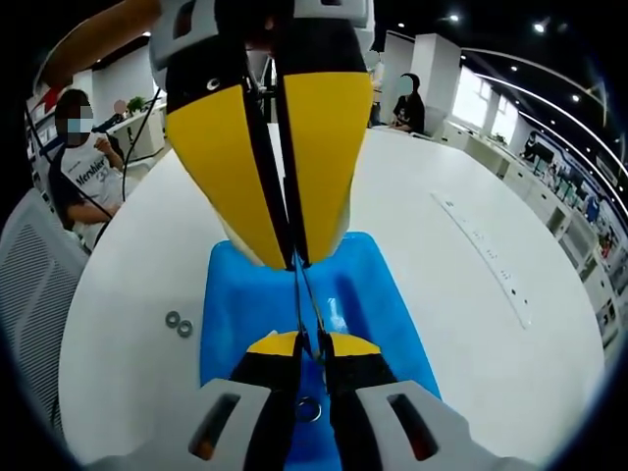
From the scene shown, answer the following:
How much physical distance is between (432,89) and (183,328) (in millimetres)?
4427

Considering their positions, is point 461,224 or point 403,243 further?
point 461,224

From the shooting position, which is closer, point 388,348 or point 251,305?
point 388,348

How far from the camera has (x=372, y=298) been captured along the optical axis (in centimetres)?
14.9

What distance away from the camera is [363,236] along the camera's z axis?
0.525 ft

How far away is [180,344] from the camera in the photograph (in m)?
0.126

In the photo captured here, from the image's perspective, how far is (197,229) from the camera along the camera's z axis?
0.222m

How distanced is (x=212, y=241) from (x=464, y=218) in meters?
0.393

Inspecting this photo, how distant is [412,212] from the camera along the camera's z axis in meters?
0.291

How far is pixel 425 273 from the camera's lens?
207 mm

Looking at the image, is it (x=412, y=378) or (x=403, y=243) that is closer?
(x=412, y=378)

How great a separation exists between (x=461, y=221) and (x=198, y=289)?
388 mm

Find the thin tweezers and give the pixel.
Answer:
(299, 305)

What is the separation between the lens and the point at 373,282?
14.9 centimetres

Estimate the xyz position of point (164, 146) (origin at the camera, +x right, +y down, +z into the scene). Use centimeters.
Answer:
(-259.3, -159.6, 256.5)

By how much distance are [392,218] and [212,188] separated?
26.4 cm

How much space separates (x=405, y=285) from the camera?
0.194 m

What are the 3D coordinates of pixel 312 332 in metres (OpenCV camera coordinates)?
(-0.003, 0.072, 0.151)
